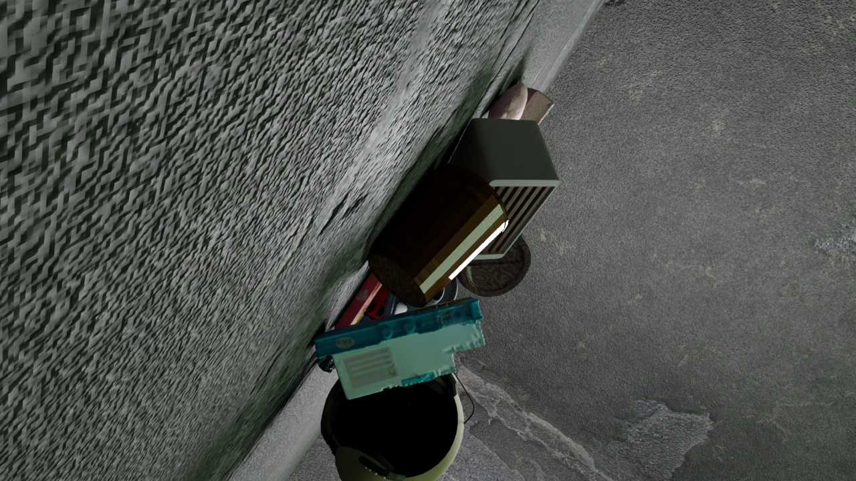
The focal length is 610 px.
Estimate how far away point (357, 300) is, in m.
0.955
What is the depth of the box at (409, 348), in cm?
87.4
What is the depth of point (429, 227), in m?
0.781
